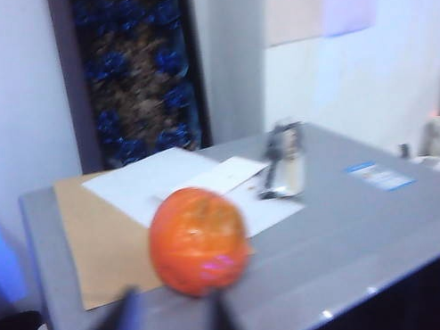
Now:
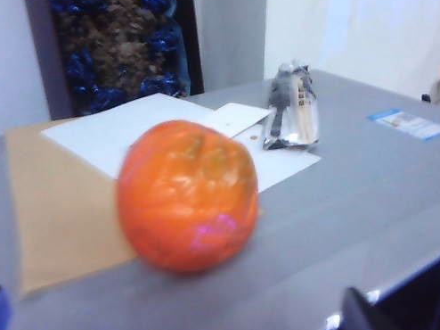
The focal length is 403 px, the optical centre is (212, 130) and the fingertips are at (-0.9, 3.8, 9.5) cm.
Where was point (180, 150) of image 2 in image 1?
[192, 211]
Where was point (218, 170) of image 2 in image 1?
[219, 225]
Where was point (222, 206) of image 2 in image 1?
[222, 249]
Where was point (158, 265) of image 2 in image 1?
[179, 290]
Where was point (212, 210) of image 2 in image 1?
[215, 252]
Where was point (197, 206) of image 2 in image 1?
[204, 250]
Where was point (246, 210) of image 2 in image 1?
[238, 252]
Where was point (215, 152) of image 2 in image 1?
[216, 212]
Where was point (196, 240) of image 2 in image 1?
[204, 273]
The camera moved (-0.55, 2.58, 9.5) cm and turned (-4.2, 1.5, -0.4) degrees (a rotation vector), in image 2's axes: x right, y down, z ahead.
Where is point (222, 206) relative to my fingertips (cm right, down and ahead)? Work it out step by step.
Match in image 1: (222, 249)
Lens distortion: small, but the point shifts too little to triangulate reliably
Estimated depth ≈ 18.5 cm
Right of the camera = (x − centre x) × depth ÷ focal length = (222 − 212) × 18.5 ÷ 403 = 0.5 cm
Down from the camera = (y − centre y) × depth ÷ focal length = (206 − 130) × 18.5 ÷ 403 = 3.5 cm
From the fingertips = (right, down, depth) − fingertips = (0.5, 3.5, 18.5) − (-0.9, 3.8, 9.5) = (1.4, -0.3, 9.0) cm
Between the fingers? no
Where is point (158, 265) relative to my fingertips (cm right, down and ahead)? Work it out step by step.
Match in image 1: (179, 290)
Lens distortion: small
Without the rotation = (179, 290) rotated by (4.2, -1.5, 0.4) degrees = (168, 257)
Parallax in x = 168 − 158 = 10 px
Pixels from centre = 168 − 212 = -44 px
Depth = (focal length × move right − pixels from centre × move ahead) ÷ parallax = (403 × (-0.55) − (-44) × 9.5) ÷ 10 = (-221.65 − (-418)) ÷ 10 = 196.35 ÷ 10 = 19.6 cm
Right of the camera = (x − centre x) × depth ÷ focal length = (158 − 212) × 19.6 ÷ 403 = -2.6 cm
Down from the camera = (y − centre y) × depth ÷ focal length = (265 − 130) × 19.6 ÷ 403 = 6.6 cm
From the fingertips = (right, down, depth) − fingertips = (-2.6, 6.6, 19.6) − (-0.9, 3.8, 9.5) = (-1.7, 2.8, 10.1) cm
Between the fingers? no
